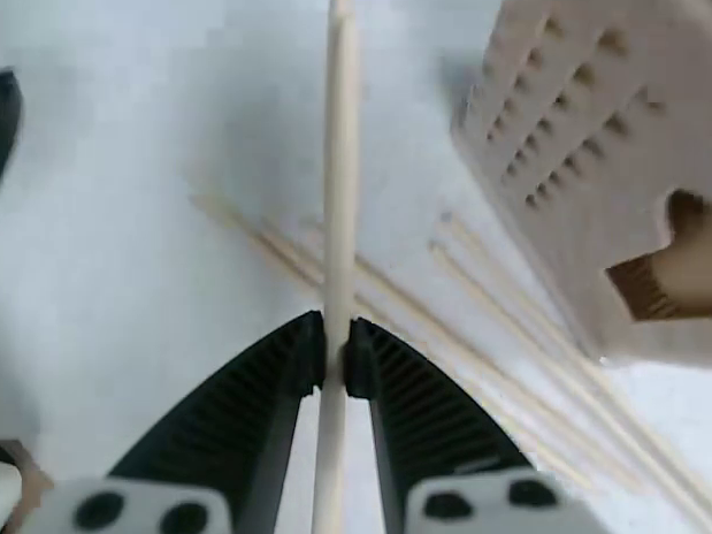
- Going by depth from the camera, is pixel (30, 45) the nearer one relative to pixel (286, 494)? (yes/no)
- no
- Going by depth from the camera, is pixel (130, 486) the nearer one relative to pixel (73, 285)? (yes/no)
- yes
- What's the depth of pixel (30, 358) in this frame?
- around 10.3 inches
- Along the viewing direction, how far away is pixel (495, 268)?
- around 10.3 inches
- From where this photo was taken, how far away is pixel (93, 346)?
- around 10.3 inches
